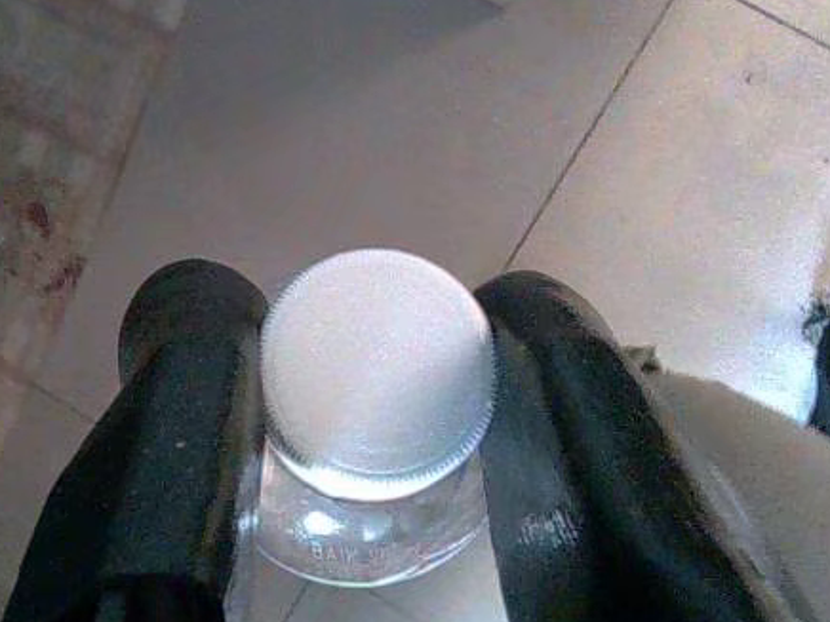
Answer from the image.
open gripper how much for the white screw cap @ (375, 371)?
0.027m.

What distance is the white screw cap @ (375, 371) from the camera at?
0.088m.

